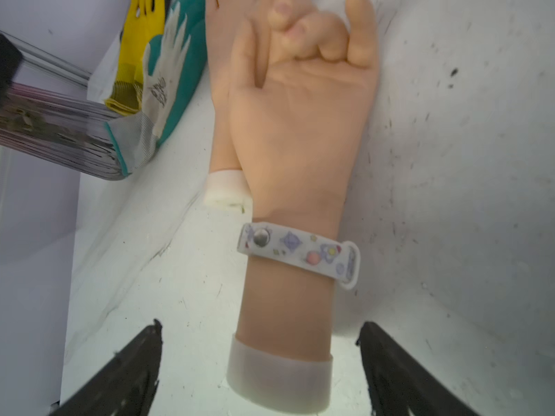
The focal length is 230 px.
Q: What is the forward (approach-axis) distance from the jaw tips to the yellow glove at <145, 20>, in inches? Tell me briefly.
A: Around 14.2 inches to go.
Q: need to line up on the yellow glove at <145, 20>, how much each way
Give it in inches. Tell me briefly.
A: About 6.8 inches to the left and 6.3 inches up.
